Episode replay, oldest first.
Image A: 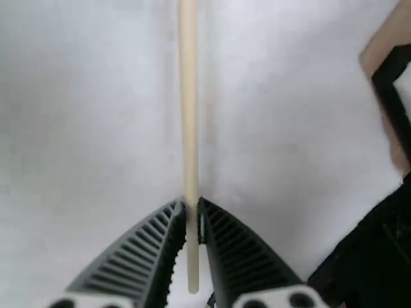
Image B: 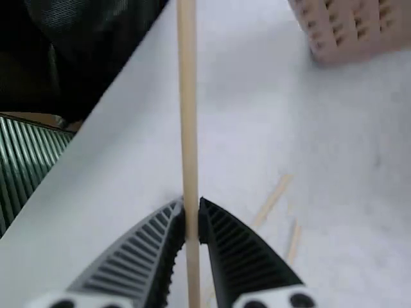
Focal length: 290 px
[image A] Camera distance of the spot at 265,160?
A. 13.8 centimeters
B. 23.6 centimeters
A
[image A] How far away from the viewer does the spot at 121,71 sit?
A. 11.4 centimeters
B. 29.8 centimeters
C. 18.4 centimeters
A
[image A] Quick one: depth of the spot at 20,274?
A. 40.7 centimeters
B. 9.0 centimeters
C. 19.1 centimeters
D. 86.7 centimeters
C
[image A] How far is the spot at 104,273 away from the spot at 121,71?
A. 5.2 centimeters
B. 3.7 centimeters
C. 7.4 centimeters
C
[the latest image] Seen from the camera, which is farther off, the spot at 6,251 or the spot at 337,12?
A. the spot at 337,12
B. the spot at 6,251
B
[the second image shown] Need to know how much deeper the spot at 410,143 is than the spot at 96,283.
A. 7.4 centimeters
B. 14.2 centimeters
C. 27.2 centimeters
B
